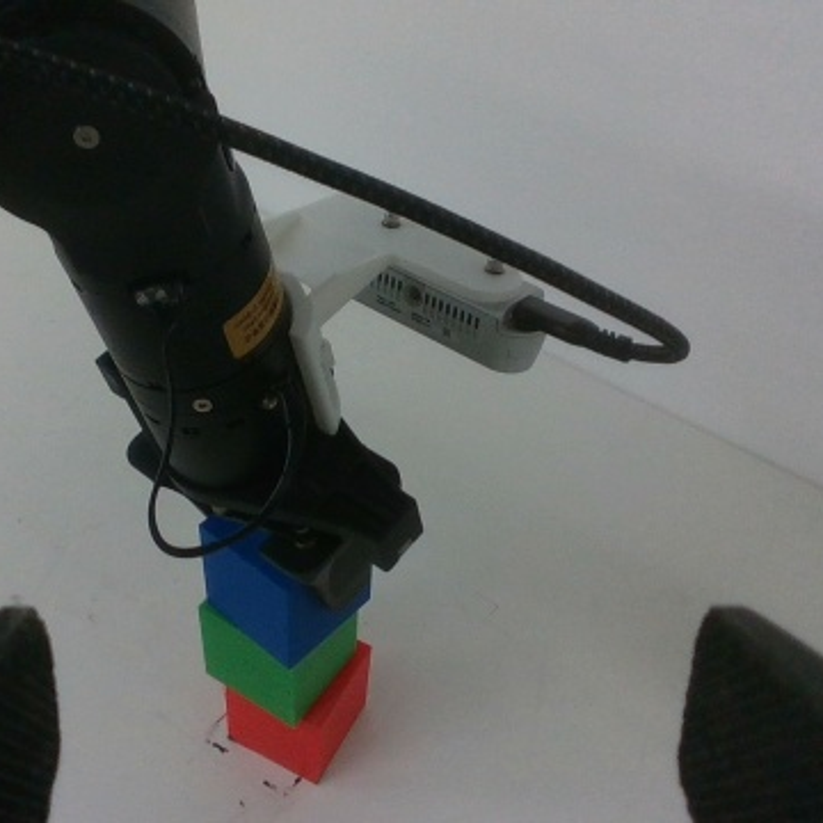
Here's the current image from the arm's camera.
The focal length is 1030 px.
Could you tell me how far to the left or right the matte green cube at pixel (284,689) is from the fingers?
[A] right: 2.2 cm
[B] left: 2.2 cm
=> [B]
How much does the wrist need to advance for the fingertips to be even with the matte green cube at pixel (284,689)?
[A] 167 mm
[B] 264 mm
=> [B]
